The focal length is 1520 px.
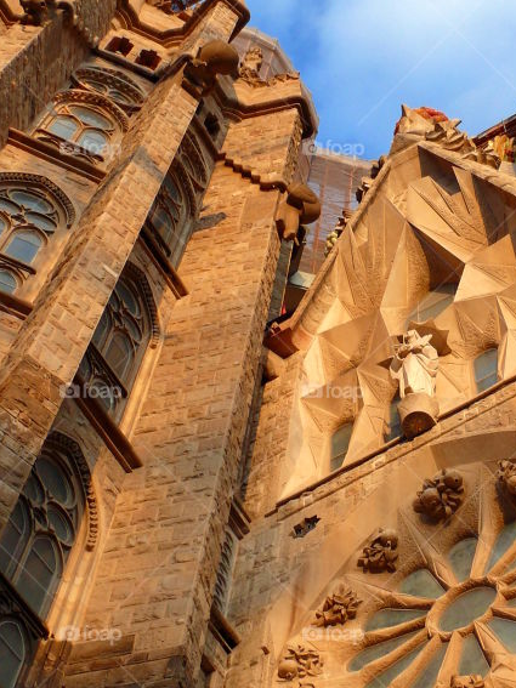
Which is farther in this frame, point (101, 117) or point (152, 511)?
point (101, 117)

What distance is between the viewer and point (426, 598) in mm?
12143

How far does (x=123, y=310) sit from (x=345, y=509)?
10.3 ft

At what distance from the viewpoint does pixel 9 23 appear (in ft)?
62.4

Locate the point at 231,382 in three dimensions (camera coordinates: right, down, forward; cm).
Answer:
(-24, 35, 1391)

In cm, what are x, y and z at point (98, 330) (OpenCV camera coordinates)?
(-147, -12, 1410)

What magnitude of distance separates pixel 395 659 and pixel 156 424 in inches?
128

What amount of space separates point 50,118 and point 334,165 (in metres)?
22.1

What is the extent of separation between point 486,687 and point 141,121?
856cm

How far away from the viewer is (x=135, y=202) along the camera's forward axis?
13.8 m

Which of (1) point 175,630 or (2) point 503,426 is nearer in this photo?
(1) point 175,630

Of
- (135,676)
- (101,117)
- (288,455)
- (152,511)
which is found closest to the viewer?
(135,676)

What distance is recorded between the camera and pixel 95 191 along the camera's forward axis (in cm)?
1590

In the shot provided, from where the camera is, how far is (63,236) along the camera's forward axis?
15373 mm

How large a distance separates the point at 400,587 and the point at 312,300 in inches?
254

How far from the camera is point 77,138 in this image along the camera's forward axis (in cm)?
1852

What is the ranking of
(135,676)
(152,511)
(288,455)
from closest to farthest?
(135,676), (152,511), (288,455)

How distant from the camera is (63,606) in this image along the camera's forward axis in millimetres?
10904

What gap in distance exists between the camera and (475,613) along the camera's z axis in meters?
11.6

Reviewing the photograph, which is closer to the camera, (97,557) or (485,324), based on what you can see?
(97,557)

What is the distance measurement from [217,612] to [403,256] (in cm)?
746

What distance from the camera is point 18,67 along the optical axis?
17133 mm

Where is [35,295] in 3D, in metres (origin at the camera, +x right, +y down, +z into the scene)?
(-2.01, -0.44, 13.81)
